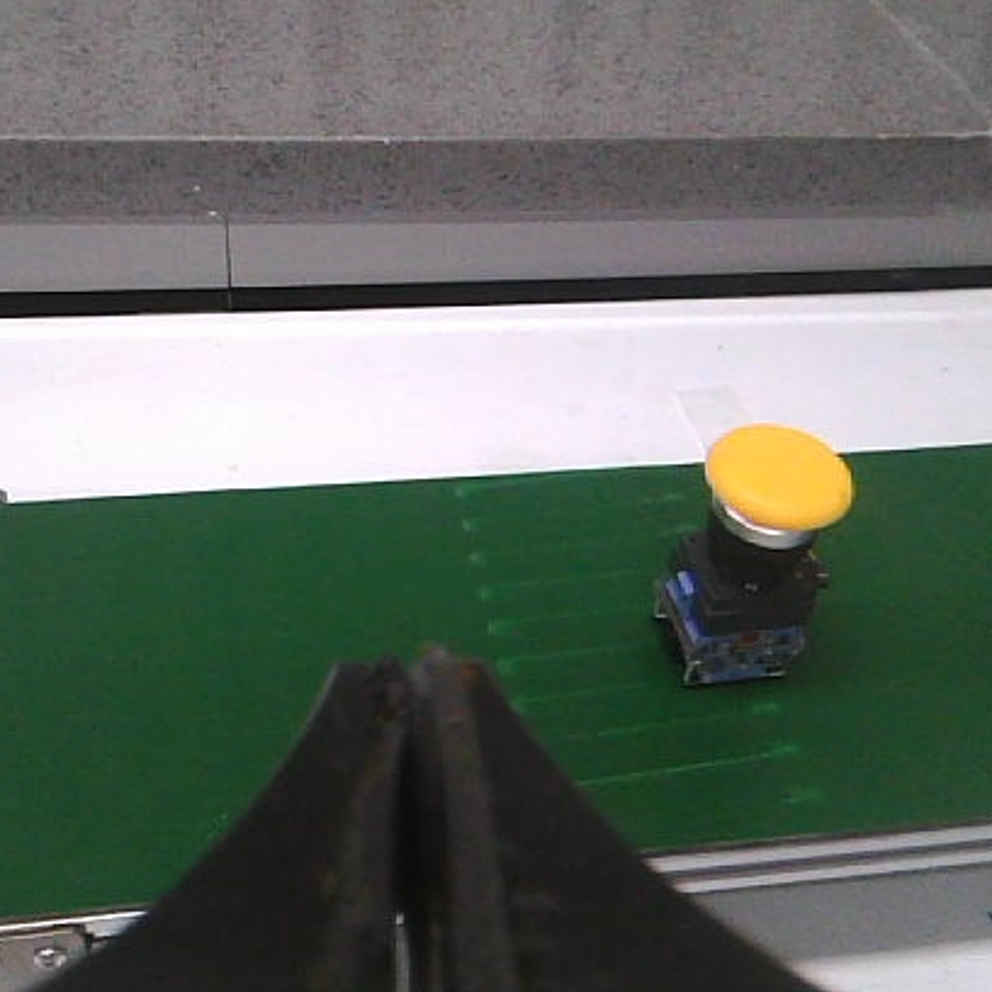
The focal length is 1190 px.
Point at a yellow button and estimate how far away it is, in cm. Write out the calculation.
Position in the image: (774, 472)
Edge pixels: (708, 476), (849, 476)
Span in the image = 849 - 708 = 141 px
True span ≈ 3.6 cm
Depth = focal length * true span / span in the image = 1190 * 3.6 / 141 = 30.4 cm
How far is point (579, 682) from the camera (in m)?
0.35
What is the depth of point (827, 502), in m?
0.31
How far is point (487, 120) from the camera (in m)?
0.56
